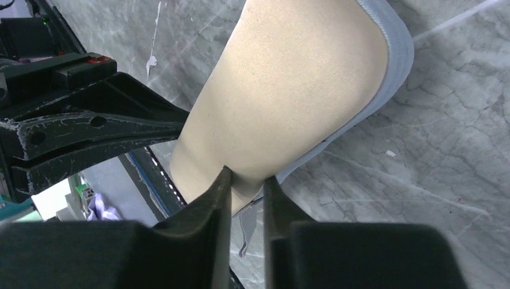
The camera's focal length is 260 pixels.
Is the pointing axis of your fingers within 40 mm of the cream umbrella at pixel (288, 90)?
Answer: Nope
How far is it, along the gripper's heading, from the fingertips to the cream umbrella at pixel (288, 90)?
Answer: About 7 mm
